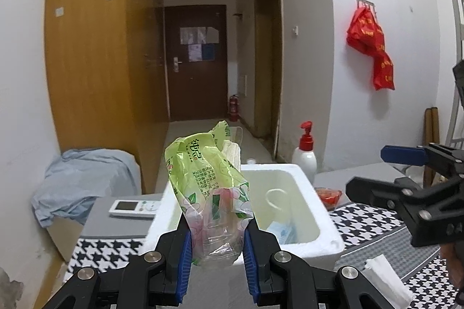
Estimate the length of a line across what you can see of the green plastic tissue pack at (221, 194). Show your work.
Actual span ≈ 3.6 cm
Endpoints: (180, 206), (248, 187)
Span in pixels = √((248 − 180)² + (206 − 187)²) = 71 px
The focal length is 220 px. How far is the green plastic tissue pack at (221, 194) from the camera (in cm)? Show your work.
Depth = focal length × actual span / span in pixels = 220 × 3.6 / 71 = 11.2 cm
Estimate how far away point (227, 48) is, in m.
3.498
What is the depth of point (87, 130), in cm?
127.8
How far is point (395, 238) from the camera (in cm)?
33.2
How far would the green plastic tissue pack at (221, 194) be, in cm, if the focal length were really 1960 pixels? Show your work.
Depth = focal length × actual span / span in pixels = 1960 × 3.6 / 71 = 99.4 cm
